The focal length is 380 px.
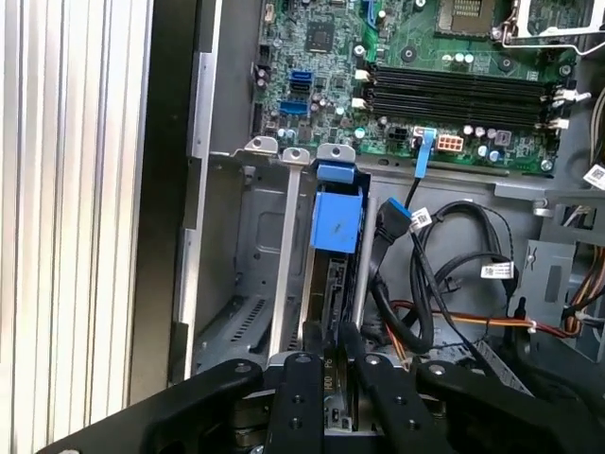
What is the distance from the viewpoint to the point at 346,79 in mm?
302

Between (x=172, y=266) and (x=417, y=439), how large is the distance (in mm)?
130

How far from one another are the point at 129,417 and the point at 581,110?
1.195 ft

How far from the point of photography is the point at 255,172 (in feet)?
1.086

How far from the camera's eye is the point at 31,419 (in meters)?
0.394

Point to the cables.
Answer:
(421, 303)

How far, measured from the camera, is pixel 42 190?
0.360m

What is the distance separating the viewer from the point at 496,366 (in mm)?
274

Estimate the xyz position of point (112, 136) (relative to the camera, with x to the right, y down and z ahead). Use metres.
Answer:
(-0.179, -0.088, 0.346)

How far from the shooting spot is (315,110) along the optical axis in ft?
0.978

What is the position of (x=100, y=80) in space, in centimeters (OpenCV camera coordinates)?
(-18.7, -13.9, 34.2)

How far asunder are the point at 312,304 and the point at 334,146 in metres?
0.077

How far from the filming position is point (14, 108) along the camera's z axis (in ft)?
1.160

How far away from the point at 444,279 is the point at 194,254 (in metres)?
0.228

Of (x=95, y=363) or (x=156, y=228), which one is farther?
(x=95, y=363)

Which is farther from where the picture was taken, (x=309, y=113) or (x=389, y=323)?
(x=309, y=113)

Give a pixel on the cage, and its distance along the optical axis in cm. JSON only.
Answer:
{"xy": [250, 285], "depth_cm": 34.5}

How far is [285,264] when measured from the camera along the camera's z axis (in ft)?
0.599

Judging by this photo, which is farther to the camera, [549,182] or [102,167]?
[102,167]

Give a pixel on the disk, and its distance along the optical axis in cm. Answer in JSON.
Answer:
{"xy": [336, 278], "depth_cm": 18.3}
